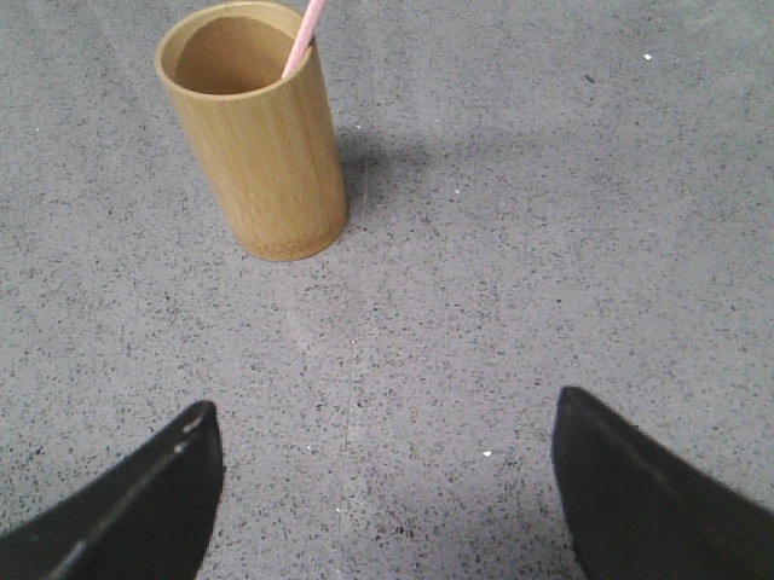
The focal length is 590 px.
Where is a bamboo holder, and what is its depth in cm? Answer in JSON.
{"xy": [256, 139], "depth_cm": 29.4}
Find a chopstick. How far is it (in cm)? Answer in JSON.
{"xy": [304, 35], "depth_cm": 28.4}
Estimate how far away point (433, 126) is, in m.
0.445
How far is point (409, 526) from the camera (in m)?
0.286
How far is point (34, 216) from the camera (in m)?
0.419
